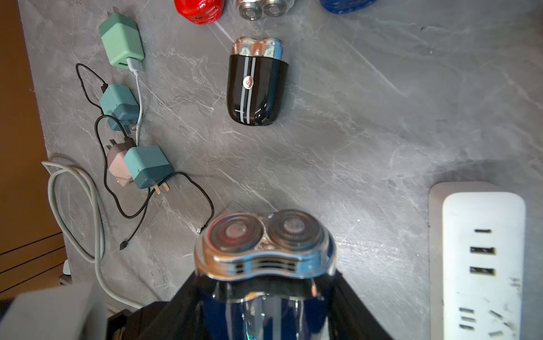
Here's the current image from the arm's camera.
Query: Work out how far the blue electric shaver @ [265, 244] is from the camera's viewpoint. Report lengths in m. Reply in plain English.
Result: It's 0.069m away.
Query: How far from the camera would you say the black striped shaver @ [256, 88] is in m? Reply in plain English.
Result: 0.165m from the camera.
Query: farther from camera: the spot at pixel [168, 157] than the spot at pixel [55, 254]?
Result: No.
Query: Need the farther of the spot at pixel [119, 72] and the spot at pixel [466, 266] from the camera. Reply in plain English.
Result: The farther one is the spot at pixel [119, 72].
